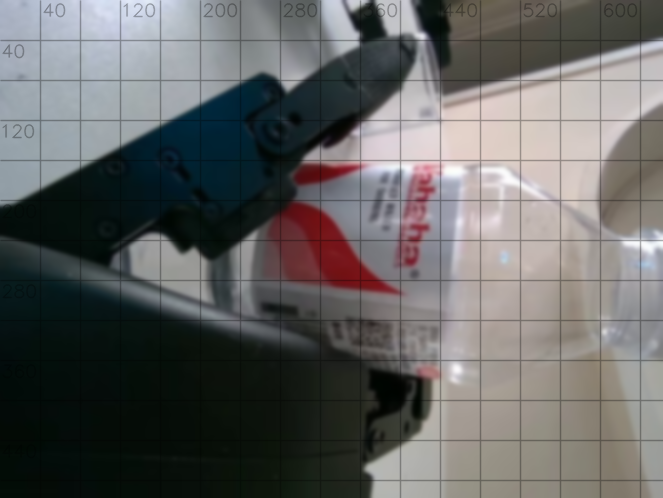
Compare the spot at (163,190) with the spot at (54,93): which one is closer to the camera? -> The spot at (163,190) is in front.
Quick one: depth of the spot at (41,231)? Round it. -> It's 7 centimeters away.
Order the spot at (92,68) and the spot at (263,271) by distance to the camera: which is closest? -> The spot at (263,271) is nearer the lens.
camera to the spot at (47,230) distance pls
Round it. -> The camera is 7 centimeters from the spot at (47,230).
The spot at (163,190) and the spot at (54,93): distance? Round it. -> I'd say 9 centimeters.
